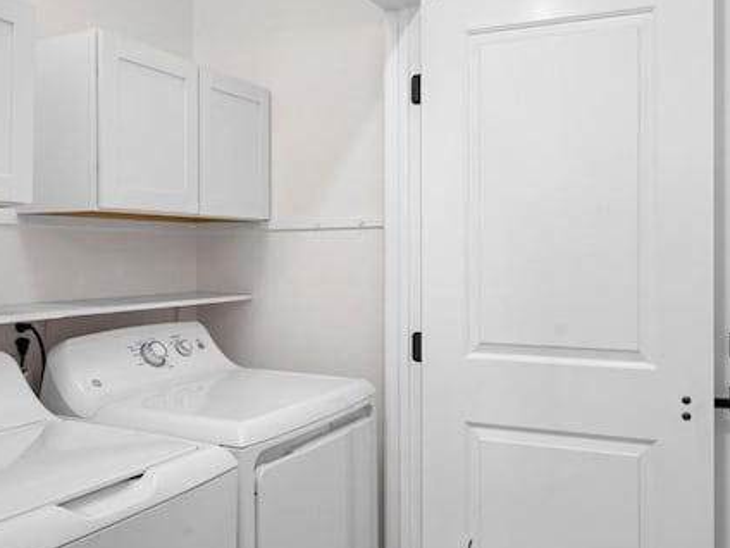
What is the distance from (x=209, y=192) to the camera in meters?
2.22

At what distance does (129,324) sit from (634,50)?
179 centimetres

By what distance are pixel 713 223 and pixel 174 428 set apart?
56.4 inches

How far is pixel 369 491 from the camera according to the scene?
212 cm

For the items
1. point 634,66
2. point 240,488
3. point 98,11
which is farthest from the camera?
point 98,11

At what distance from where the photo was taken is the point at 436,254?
208 centimetres

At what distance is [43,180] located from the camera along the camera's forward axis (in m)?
1.89

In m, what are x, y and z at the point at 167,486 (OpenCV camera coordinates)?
(-0.38, 0.41, 1.37)

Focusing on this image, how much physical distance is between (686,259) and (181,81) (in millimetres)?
1496

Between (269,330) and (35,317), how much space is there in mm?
928

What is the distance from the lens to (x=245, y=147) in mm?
2390

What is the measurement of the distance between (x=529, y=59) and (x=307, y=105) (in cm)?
83

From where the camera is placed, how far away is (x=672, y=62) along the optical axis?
5.96 feet

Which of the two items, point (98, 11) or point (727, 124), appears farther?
point (98, 11)

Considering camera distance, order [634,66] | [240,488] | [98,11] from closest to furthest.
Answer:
1. [240,488]
2. [634,66]
3. [98,11]

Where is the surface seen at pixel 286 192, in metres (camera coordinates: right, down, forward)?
(-0.28, -0.29, 2.50)

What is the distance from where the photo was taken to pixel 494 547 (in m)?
2.03

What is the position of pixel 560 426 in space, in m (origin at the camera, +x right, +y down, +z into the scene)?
(0.54, 0.42, 1.97)

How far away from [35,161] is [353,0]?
1.16m

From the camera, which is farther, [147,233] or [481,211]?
[147,233]

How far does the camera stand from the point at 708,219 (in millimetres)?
1799

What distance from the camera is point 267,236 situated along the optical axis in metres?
2.54
